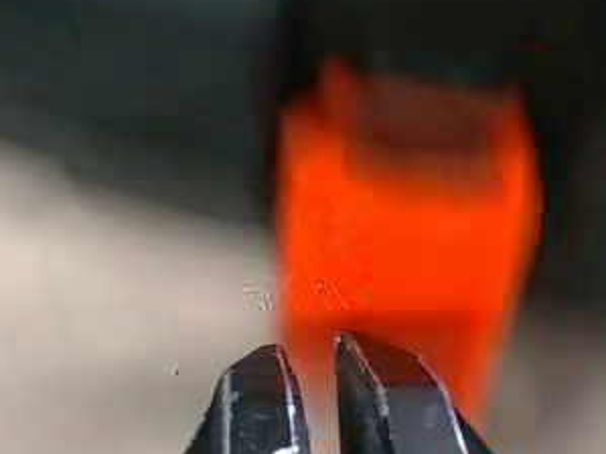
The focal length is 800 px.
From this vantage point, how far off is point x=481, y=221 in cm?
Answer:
9.7 cm
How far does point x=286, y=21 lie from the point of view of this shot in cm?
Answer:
10.1 cm
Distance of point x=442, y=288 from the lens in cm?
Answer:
10.0 cm
